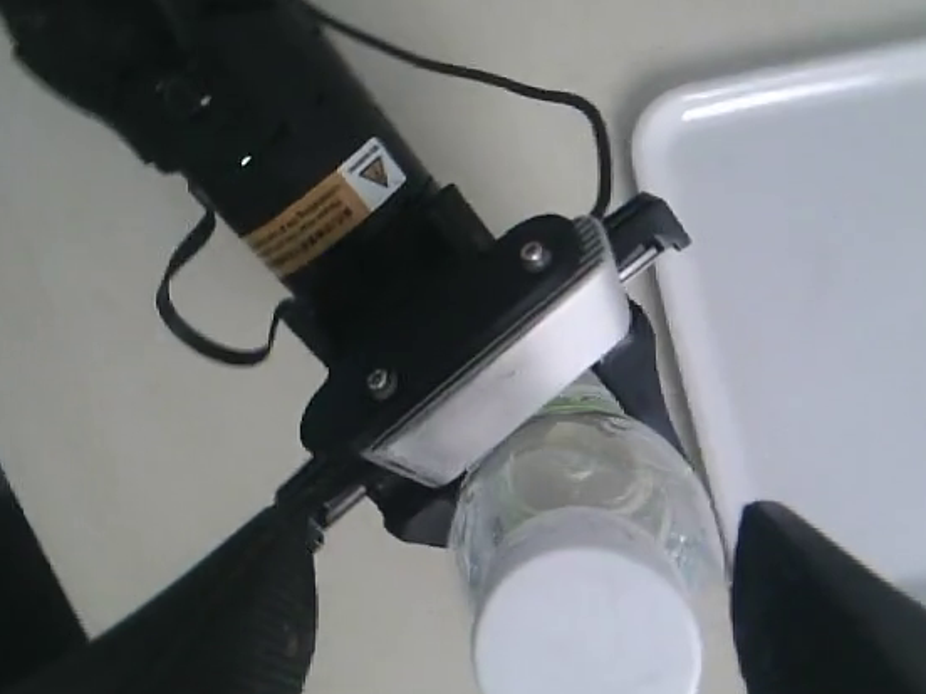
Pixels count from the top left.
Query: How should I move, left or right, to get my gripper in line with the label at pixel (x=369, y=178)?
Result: left
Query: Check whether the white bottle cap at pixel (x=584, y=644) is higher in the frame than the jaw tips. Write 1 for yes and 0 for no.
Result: 0
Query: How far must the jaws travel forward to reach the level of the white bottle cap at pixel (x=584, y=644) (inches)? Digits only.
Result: 0.5
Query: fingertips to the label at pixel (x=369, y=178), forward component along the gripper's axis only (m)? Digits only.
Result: 0.129
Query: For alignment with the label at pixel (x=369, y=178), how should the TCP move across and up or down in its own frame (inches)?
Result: 1.6 to the left / 1.4 up
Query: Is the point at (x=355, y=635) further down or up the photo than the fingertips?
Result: down
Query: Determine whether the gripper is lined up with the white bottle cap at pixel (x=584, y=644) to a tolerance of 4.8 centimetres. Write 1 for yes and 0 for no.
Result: 1
